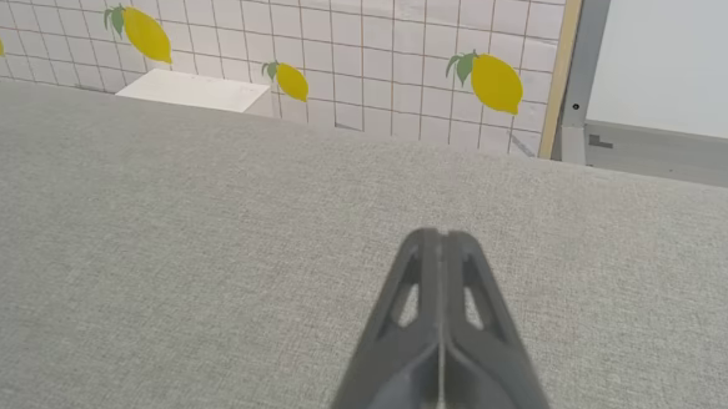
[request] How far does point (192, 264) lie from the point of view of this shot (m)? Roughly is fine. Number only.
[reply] 0.33
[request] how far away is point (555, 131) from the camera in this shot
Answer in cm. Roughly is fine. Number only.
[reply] 91
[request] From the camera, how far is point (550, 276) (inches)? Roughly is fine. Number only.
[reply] 13
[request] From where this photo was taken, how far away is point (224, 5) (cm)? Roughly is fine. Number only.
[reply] 98
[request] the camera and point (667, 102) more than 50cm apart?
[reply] Yes.
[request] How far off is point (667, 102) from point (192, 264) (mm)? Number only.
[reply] 899
